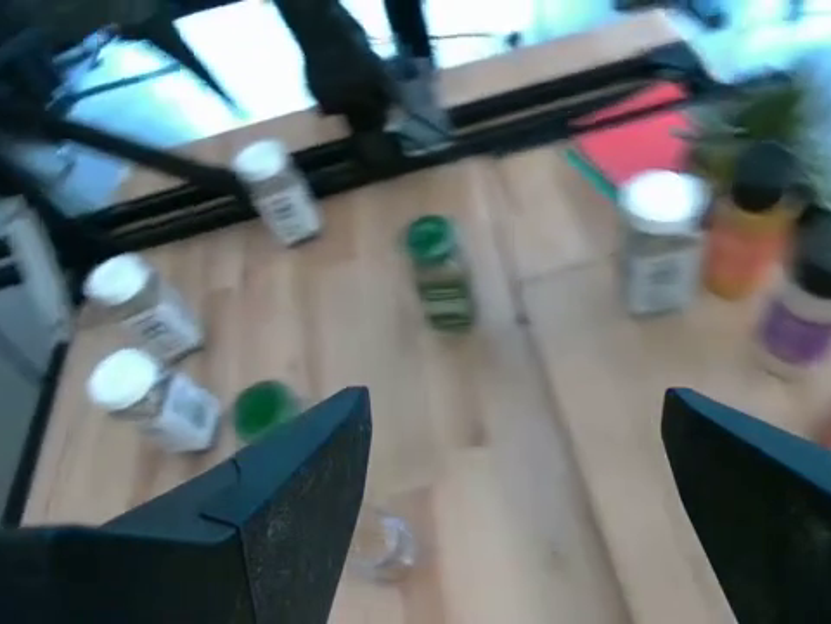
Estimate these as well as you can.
- In a horizontally mirrored copy of this shot, the white cap @ (123, 378) sits on which side of the purple-labelled jar @ (821, 300), left or right?
- right
- If the image were flipped so that up becomes down, which side of the white cap @ (123, 378) would the green-labelled jar @ (444, 278) be on, right or left?
- right
- If objects in the photo were listed from top to bottom, which of the white cap @ (123, 378) or the green-labelled jar @ (444, 278) would come later?
- the white cap
